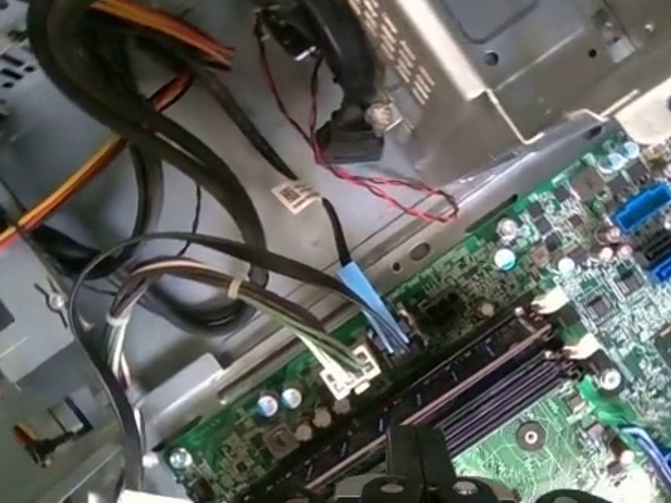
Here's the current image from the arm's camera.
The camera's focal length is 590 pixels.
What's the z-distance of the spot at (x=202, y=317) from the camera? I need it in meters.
0.243 meters
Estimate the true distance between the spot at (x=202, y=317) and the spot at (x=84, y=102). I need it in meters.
0.110 meters
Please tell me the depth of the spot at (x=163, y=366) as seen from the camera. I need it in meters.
0.247 meters
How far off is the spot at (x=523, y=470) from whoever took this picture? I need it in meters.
0.229 meters
